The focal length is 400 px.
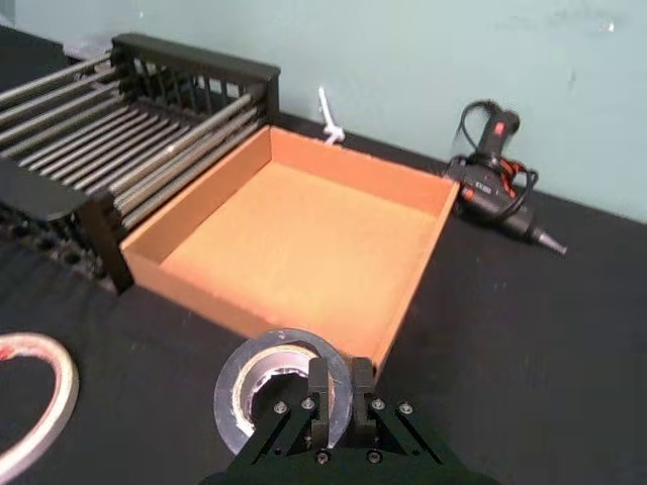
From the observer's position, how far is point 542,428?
0.239m

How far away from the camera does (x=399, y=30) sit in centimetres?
39.3

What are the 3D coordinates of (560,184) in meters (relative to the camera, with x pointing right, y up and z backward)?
(0.246, 0.067, -0.415)

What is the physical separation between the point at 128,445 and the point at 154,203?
16.5 cm

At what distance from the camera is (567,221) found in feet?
1.239

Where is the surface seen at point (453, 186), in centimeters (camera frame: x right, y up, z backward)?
(11.1, 5.4, -34.6)

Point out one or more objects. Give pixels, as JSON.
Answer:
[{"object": "silver tape", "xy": [265, 388]}]

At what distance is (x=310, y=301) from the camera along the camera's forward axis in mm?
299

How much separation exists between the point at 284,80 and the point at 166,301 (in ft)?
1.064

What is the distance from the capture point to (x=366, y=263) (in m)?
0.329

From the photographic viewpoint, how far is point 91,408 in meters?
0.238

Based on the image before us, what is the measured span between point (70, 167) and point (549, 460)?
1.510 ft

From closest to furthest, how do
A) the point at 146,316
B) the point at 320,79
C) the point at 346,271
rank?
the point at 146,316 < the point at 346,271 < the point at 320,79

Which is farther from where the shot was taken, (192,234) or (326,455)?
(192,234)

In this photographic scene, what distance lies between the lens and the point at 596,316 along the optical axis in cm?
30.0

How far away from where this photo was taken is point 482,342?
0.922ft

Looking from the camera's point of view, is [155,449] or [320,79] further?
[320,79]

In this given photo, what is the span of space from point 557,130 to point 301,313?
1.007 feet
